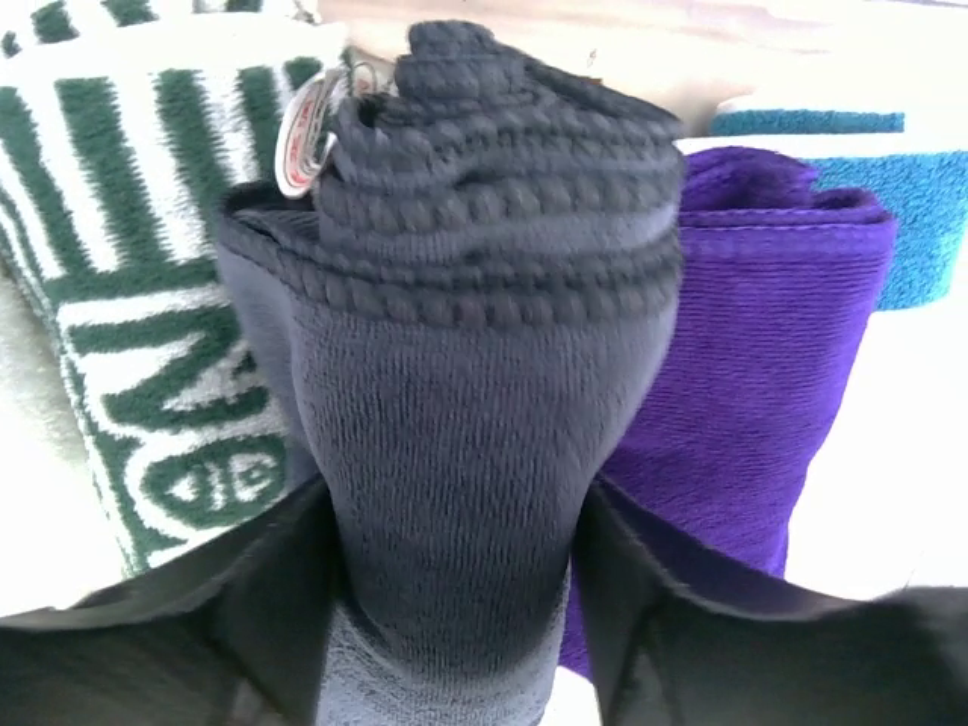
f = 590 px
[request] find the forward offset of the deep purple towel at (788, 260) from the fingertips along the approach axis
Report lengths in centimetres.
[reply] approx. 2 cm
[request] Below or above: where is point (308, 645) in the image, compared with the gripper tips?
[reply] below
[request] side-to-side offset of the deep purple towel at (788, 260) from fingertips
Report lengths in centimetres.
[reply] right: 7 cm
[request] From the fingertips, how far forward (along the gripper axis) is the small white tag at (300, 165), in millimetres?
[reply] approx. 23 mm
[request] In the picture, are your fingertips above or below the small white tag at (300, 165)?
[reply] below
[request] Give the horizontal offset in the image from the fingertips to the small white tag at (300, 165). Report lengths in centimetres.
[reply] left: 3 cm
